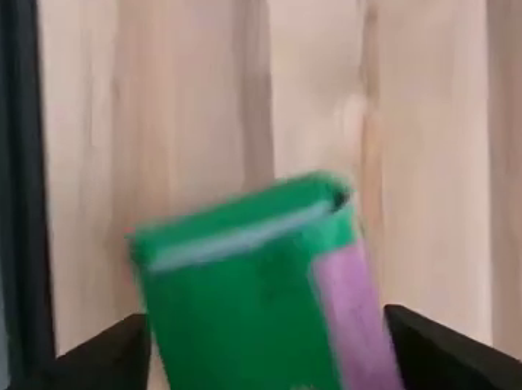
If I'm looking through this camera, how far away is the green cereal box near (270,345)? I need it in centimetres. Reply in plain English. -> The photo places the green cereal box near (270,345) at a depth of 6.9 cm.
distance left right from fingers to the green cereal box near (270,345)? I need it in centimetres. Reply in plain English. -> With respect to the gripper tips, the lateral displacement of the green cereal box near (270,345) is 0.4 cm to the left.
